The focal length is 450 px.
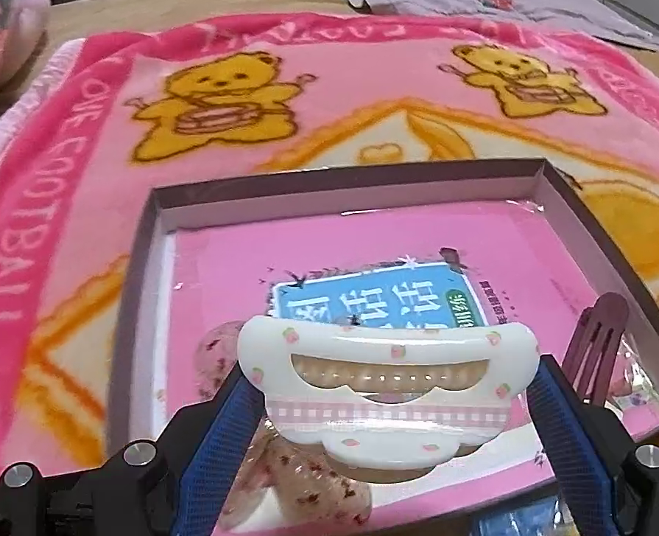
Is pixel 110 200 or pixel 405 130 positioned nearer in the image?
pixel 110 200

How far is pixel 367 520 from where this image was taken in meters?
0.181

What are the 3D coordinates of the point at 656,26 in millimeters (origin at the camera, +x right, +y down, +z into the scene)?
(1270, -971, 1264)

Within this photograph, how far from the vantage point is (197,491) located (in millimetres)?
76

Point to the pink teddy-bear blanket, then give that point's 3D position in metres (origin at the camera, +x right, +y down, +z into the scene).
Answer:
(25,240), at (-0.255, -0.019, 0.315)

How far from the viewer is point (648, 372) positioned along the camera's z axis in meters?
0.229

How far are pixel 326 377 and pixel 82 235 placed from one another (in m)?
0.293

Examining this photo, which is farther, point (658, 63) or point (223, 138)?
point (658, 63)

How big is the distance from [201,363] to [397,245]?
0.160 metres

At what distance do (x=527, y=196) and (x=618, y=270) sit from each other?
0.362 feet

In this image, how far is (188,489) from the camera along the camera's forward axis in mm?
72

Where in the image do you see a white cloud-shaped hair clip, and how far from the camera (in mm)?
(386,380), 106 mm

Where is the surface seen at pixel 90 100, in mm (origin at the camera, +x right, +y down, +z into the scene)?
(-289, -191, 457)

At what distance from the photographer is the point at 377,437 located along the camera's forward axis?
99 mm

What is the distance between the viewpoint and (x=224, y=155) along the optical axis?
38.1 centimetres

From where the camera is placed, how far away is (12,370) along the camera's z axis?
240 millimetres

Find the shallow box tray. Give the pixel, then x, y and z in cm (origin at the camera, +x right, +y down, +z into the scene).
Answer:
[136, 298], at (-11.3, 1.8, 24.7)

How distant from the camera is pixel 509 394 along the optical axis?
0.337 ft

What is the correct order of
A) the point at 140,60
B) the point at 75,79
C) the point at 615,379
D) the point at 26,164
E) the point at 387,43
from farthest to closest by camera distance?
1. the point at 387,43
2. the point at 140,60
3. the point at 75,79
4. the point at 26,164
5. the point at 615,379

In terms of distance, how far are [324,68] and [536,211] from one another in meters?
0.309
